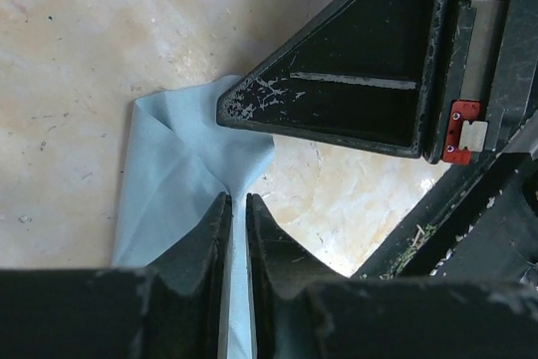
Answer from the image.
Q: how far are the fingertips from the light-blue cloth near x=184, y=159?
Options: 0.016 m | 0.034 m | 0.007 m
0.034 m
